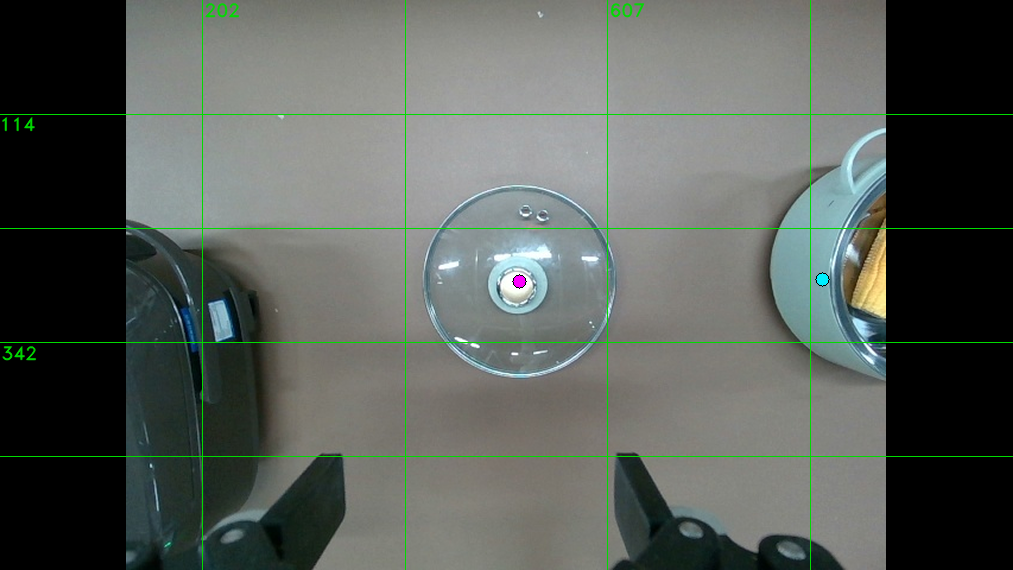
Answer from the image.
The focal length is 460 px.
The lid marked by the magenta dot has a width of 0.235 m.
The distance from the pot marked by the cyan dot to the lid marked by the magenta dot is 0.304 m.
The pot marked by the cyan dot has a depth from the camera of 0.448 m.
